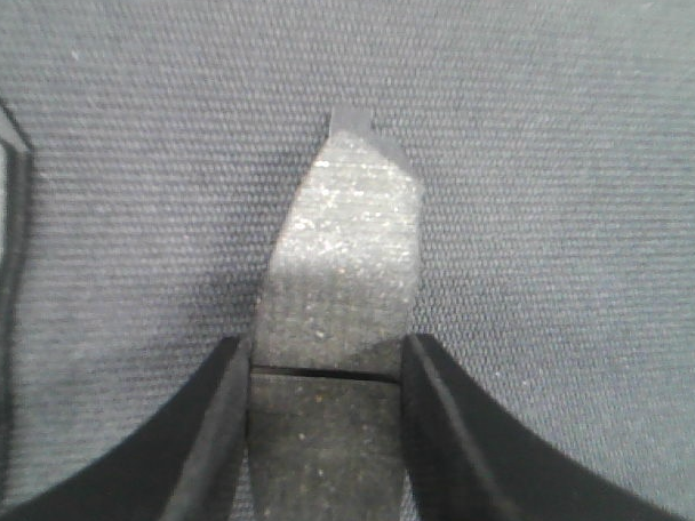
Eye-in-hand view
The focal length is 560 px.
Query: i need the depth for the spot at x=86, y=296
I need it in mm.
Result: Roughly 137 millimeters
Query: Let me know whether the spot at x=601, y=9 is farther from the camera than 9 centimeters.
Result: Yes
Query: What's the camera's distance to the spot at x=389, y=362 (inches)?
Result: Roughly 4.7 inches
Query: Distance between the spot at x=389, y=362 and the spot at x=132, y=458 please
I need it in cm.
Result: Roughly 5.9 centimeters
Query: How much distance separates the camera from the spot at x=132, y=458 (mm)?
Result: Roughly 72 millimeters
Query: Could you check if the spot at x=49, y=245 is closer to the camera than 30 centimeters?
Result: Yes
